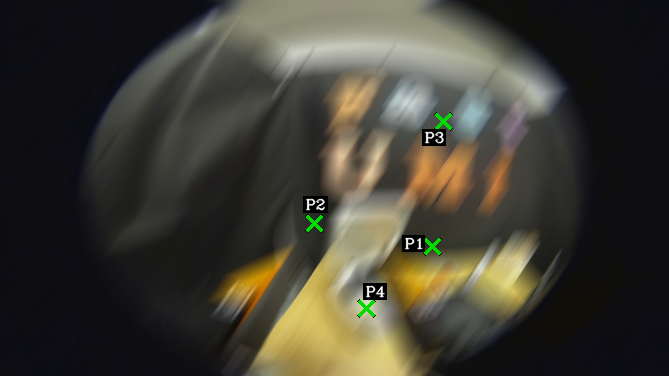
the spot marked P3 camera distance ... 692 millimetres.
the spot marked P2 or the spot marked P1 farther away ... The spot marked P2.
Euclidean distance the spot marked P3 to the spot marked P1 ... 784 millimetres.
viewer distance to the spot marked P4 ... 300 millimetres.
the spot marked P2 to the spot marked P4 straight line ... 738 millimetres.
